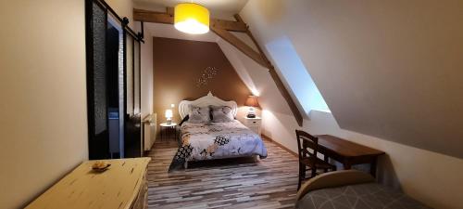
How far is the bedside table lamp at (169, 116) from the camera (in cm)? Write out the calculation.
Edges: (168, 108), (168, 124)
Real span ≈ 36.1 cm
Span in pixels = 124 − 108 = 16 px
Focal length ≈ 220 px
Depth = focal length × real span ÷ span in pixels = 220 × 36.1 ÷ 16 = 496.4 cm
